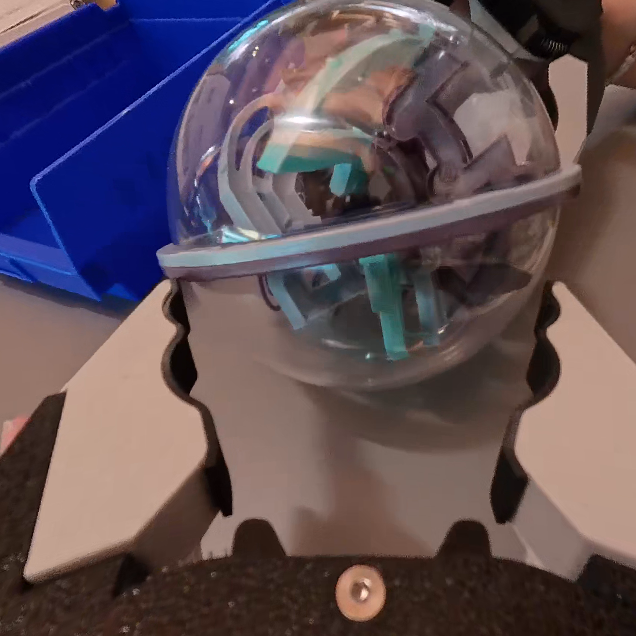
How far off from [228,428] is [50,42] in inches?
15.51

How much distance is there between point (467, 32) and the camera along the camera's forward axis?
0.12 m

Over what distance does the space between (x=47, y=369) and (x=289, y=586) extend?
279 mm

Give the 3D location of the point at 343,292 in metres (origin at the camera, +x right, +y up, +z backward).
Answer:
(0.008, 0.007, -0.117)

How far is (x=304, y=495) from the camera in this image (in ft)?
0.63

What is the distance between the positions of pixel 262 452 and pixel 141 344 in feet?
0.41

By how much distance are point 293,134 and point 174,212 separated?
0.169ft

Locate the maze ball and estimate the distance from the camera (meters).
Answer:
[363,191], 0.116 meters

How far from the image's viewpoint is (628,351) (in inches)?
7.58

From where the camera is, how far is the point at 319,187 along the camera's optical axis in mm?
116

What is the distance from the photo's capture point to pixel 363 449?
19.7cm

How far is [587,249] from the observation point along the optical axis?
0.776ft

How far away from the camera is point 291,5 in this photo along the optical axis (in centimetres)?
13.5

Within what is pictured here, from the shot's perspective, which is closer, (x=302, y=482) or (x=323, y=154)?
(x=323, y=154)

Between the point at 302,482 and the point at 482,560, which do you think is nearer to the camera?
the point at 482,560

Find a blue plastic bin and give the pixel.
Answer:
(36, 166)

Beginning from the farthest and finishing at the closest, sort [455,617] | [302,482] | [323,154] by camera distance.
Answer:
[302,482]
[323,154]
[455,617]

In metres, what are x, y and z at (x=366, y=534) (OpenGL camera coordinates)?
(0.022, -0.093, -0.175)

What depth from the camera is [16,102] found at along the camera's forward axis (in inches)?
14.84
